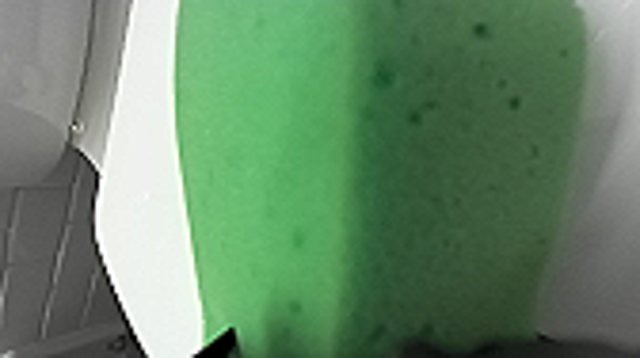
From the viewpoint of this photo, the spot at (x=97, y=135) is 13.5 inches away.
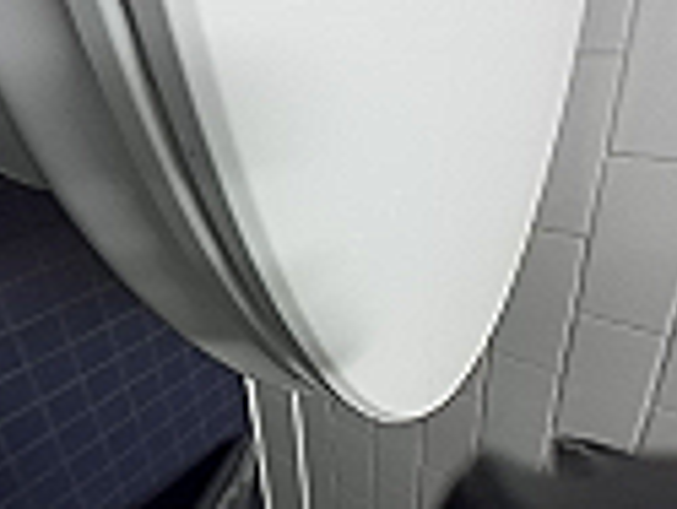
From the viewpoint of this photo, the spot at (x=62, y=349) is 24.1 inches away.
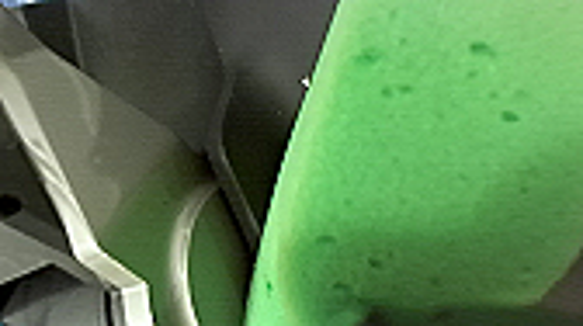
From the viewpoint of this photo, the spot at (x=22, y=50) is 5.2 inches away.
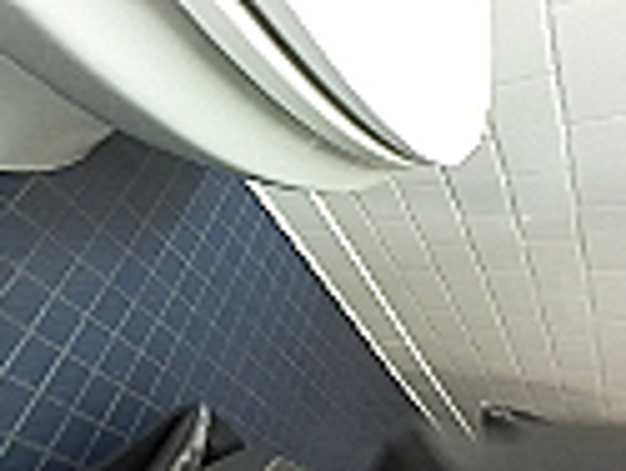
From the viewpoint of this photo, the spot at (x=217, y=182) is 32.2 inches away.
